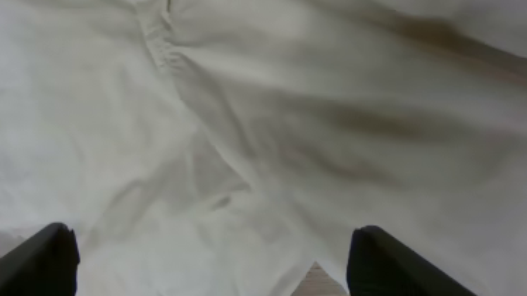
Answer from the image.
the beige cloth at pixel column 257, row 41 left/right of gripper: Right
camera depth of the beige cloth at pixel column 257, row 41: 0.246 metres
